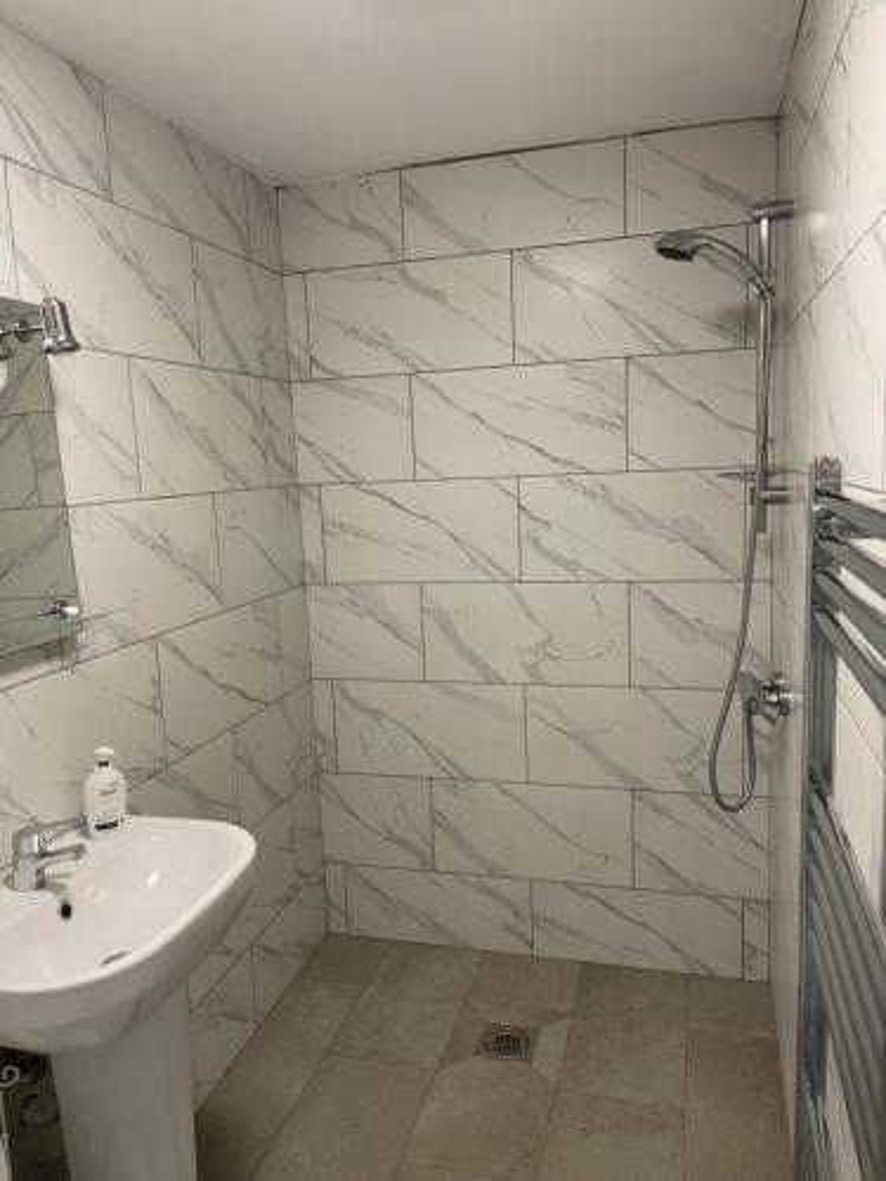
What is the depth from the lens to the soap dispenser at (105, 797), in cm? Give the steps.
Edge pixels: (105, 745), (105, 834)
Physical span parallel to the image plane: about 17.6 cm
Span in the image = 834 - 745 = 89 px
Focal length: about 900 px
Distance = focal length * physical span / span in the image = 900 * 17.6 / 89 = 178.0 cm
